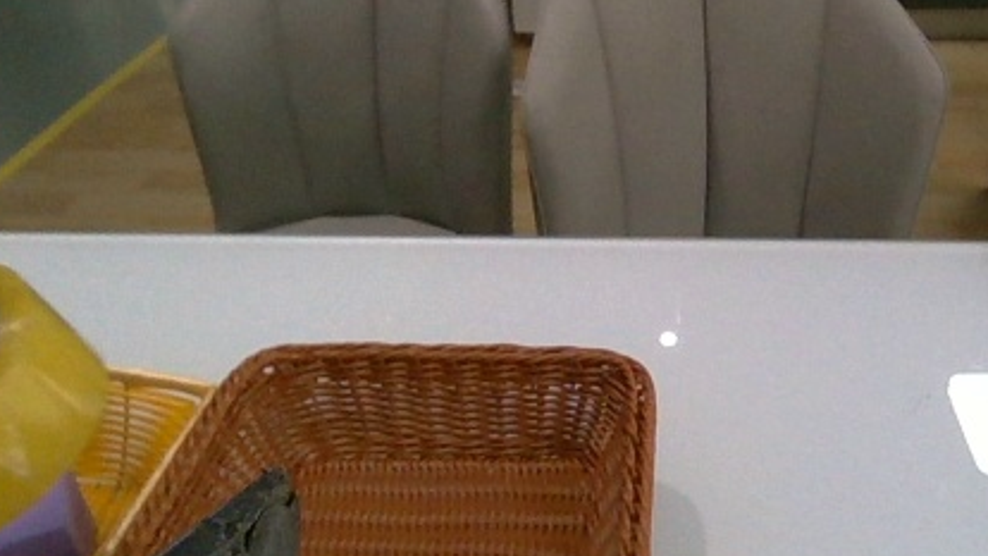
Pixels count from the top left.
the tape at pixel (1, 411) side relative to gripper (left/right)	left
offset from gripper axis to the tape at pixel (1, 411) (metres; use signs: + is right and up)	(-0.20, -0.11)
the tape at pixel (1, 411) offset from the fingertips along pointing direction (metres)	0.16
